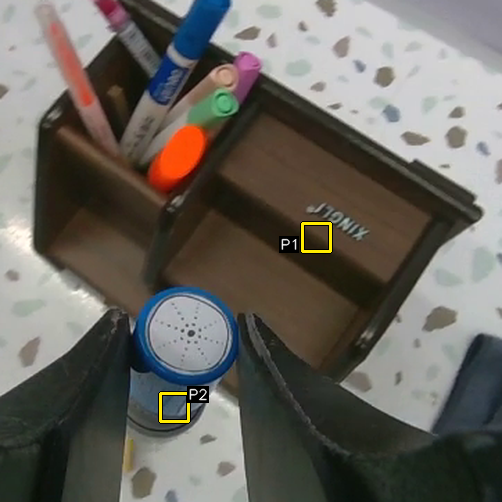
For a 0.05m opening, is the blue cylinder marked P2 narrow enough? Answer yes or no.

Yes.

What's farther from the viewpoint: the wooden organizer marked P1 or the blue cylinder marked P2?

wooden organizer

